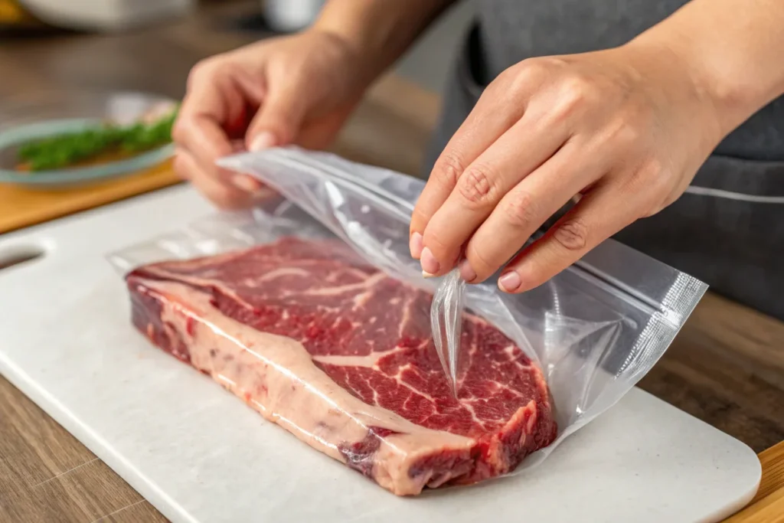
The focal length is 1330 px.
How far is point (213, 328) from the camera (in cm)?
57.8
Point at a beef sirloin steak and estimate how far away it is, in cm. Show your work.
Pixel: (349, 360)
Endpoints: (132, 272), (547, 445)
Apparent span = √((547 − 132)² + (445 − 272)²) = 450 px
Physical span ≈ 19.1 cm
Depth = focal length × physical span / apparent span = 1330 × 19.1 / 450 = 56.5 cm
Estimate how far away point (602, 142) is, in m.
0.509
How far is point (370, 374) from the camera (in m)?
0.557
